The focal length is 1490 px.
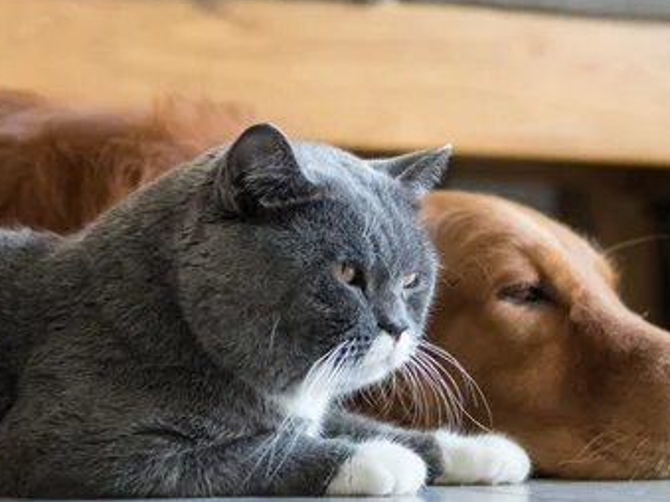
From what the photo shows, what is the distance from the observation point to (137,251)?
1.25m

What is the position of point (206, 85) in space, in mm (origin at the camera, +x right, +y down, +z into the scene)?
(-188, -242, 2206)

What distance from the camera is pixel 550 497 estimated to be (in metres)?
1.22

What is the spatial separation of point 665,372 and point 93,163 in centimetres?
65

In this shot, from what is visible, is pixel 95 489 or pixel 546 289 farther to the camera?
pixel 546 289

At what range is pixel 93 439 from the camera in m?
1.18

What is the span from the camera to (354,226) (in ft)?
4.03

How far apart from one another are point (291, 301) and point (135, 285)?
134 mm

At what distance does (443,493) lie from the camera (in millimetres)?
1245

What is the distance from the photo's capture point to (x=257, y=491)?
1210mm

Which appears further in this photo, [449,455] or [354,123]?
[354,123]

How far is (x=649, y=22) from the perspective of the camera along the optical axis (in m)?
2.40

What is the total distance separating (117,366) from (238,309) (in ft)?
0.36

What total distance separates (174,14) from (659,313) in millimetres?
1926

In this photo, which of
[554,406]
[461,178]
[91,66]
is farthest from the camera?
[461,178]

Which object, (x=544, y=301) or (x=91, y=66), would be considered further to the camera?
(x=91, y=66)

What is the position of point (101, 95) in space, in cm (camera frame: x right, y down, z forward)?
(-34, -22, 218)

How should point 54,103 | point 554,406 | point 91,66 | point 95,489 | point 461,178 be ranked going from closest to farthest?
point 95,489 < point 554,406 < point 54,103 < point 91,66 < point 461,178

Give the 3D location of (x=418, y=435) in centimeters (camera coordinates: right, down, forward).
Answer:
(7, 17, 134)

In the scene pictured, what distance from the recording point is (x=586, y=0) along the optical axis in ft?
7.72

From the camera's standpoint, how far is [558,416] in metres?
1.45

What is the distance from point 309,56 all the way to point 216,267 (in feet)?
3.60

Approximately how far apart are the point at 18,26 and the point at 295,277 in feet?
3.56
